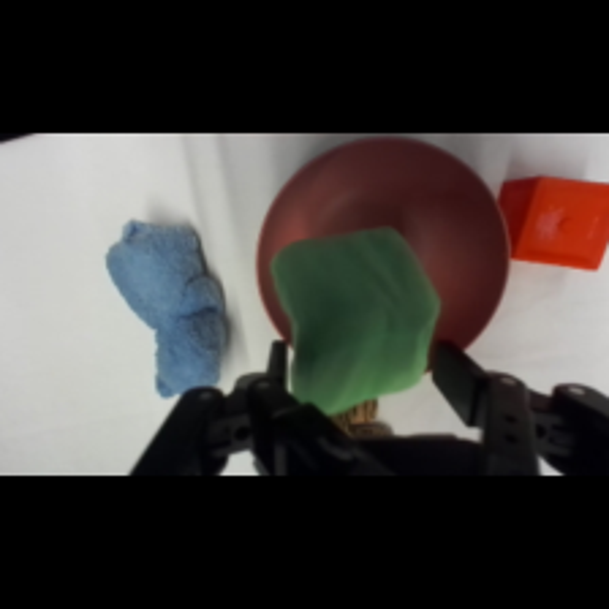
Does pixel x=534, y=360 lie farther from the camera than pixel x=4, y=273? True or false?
False
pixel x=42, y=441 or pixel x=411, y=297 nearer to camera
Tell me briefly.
Looks like pixel x=411, y=297.
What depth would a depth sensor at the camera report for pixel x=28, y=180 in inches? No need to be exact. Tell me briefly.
Looks like 12 inches.
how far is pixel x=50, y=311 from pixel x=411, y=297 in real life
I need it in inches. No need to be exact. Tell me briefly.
Somewhere around 15 inches.
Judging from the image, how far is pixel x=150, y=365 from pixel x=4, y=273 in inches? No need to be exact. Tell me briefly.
About 7 inches.
